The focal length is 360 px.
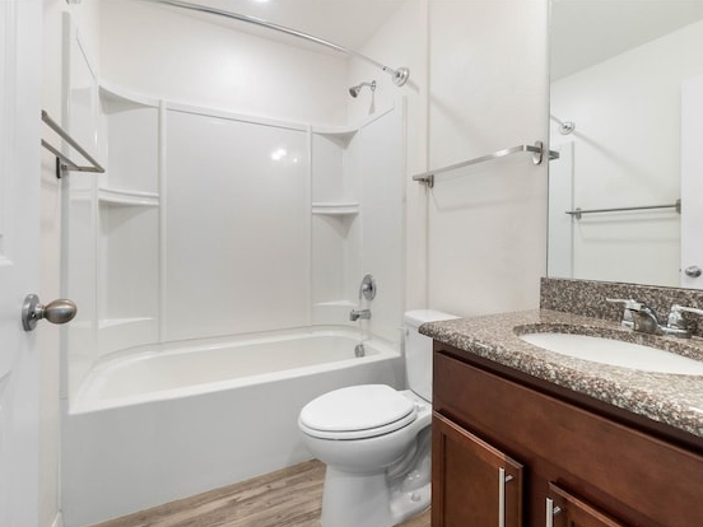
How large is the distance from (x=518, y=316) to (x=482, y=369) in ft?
1.23

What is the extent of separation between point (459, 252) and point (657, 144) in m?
0.90

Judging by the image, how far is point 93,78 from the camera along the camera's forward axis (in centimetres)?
191

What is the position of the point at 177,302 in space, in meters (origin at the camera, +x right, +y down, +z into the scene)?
(-1.09, 0.25, 2.35)

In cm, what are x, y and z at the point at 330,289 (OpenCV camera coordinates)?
(-15, 20, 280)

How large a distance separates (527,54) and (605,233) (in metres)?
0.78

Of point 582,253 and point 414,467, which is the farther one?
point 414,467

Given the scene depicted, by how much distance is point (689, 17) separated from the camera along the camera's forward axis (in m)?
0.91

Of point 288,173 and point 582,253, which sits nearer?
point 582,253

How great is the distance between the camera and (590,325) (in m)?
0.96

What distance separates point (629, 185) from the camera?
104 centimetres

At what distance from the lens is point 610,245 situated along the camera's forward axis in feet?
3.53

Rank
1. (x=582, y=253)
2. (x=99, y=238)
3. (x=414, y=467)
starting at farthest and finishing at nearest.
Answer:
(x=99, y=238), (x=414, y=467), (x=582, y=253)

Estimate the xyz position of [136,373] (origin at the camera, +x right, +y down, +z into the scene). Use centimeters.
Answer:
(-120, 62, 211)

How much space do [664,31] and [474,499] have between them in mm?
1338

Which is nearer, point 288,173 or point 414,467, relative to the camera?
point 414,467

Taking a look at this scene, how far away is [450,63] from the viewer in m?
1.79

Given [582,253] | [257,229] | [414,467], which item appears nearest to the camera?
[582,253]

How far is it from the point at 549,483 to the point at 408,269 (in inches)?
55.9

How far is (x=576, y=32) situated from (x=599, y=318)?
0.97m

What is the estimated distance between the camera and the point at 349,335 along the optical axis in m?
2.65

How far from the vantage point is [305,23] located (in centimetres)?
233

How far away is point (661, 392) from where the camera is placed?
19.2 inches
